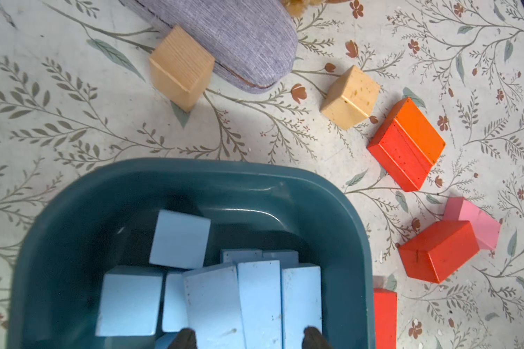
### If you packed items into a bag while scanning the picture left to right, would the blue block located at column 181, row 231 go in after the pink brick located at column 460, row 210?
no

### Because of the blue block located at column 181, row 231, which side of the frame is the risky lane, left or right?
left

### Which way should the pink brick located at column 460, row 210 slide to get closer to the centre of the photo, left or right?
left

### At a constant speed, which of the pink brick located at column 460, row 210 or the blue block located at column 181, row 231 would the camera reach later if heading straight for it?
the pink brick

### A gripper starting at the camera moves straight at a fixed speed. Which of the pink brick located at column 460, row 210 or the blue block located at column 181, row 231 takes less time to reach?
the blue block

